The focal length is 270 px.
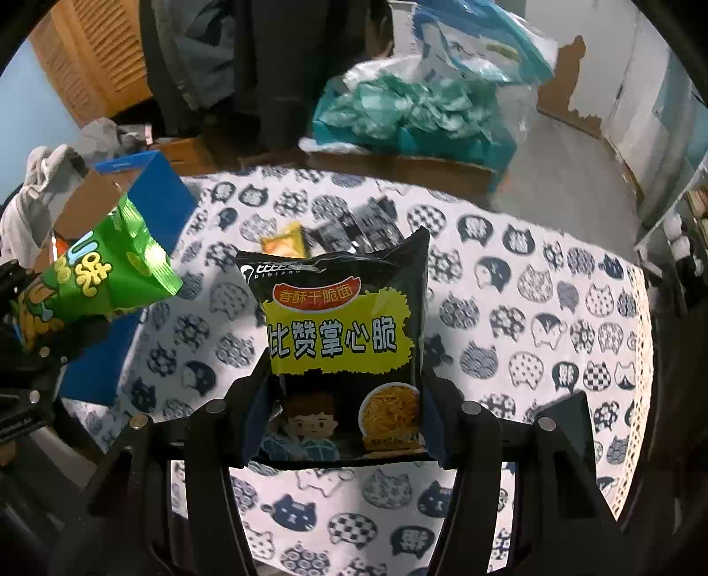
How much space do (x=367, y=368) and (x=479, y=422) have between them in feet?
0.136

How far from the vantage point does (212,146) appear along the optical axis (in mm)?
739

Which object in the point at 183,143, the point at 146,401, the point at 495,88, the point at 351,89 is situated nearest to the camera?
the point at 146,401

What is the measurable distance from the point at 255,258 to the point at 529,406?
10.31 inches

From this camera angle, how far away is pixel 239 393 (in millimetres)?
81

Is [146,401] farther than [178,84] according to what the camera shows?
No

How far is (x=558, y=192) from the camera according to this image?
745 mm

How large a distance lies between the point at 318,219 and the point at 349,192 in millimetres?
46

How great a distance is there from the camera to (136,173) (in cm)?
28.7

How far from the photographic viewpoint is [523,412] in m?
0.195

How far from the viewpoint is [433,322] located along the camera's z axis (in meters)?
0.246

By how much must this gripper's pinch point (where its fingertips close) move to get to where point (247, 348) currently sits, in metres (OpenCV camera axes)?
(-0.093, 0.022, 0.118)

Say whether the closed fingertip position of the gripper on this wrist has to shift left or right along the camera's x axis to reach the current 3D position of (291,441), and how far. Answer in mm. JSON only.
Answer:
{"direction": "left", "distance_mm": 21}

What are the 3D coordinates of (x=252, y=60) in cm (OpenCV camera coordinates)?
(-19.1, -47.8, 40.5)

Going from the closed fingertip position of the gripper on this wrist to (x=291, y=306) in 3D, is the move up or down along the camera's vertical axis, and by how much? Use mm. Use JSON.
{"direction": "up", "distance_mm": 30}

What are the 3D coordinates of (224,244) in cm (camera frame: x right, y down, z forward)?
(-13.3, -4.7, 28.5)

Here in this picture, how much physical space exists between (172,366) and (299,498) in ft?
0.581

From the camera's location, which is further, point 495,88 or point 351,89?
point 351,89

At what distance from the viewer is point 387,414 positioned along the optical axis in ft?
0.291

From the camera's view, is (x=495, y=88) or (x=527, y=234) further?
(x=495, y=88)

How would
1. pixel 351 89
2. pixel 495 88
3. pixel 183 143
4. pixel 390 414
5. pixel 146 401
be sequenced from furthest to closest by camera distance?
pixel 183 143 → pixel 351 89 → pixel 495 88 → pixel 146 401 → pixel 390 414

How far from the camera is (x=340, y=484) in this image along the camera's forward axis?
0.188 metres

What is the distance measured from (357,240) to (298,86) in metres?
0.310

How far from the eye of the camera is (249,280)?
10.7 centimetres

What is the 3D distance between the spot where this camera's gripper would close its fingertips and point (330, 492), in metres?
0.148

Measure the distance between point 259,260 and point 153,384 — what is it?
8.91 inches

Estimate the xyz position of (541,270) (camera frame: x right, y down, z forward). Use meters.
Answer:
(0.209, -0.017, 0.231)
